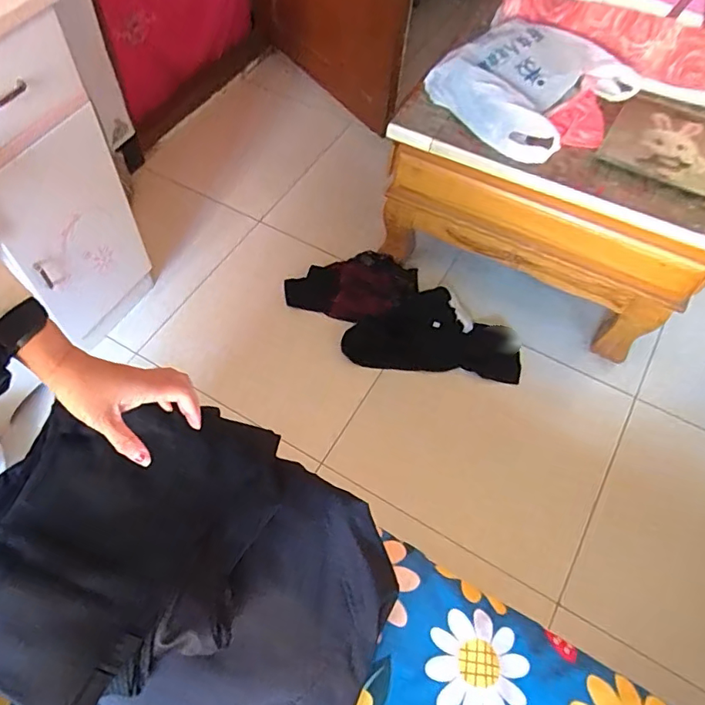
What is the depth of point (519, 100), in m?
1.11
